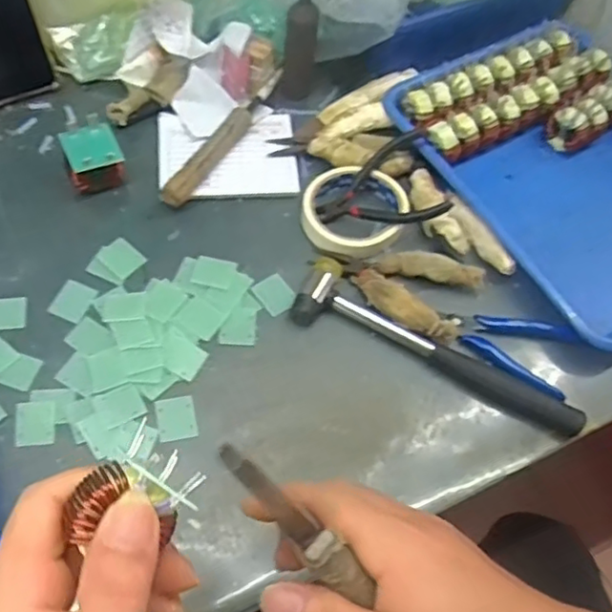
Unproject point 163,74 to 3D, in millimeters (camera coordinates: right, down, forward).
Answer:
(-144, -229, 640)

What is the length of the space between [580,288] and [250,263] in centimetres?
29.6

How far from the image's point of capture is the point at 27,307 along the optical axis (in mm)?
522

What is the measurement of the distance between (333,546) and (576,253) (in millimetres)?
441

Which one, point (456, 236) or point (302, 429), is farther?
point (456, 236)

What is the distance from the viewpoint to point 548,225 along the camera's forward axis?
0.614 meters

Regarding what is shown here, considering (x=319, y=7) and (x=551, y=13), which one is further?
(x=551, y=13)

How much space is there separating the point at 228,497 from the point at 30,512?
0.250 meters

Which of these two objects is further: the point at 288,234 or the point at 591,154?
the point at 591,154

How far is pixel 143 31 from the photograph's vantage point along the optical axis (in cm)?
63.2

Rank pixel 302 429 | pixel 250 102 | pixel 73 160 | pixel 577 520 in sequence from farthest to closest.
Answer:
pixel 577 520
pixel 250 102
pixel 73 160
pixel 302 429

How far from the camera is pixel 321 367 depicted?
1.704ft

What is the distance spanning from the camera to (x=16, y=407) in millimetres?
473

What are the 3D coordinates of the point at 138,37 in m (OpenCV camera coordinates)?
(-0.166, -0.263, 0.633)

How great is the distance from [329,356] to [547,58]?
39.3cm

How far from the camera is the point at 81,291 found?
0.534 m

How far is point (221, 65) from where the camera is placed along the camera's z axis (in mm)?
637

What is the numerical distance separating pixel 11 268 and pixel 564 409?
0.481m

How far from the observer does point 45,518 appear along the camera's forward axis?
222 millimetres

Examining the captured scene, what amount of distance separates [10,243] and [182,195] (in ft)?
0.535

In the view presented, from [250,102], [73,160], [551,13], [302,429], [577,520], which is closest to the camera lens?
[302,429]

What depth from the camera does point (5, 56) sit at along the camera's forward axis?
0.995 m

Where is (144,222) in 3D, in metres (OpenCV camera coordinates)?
(-0.149, -0.075, 0.575)
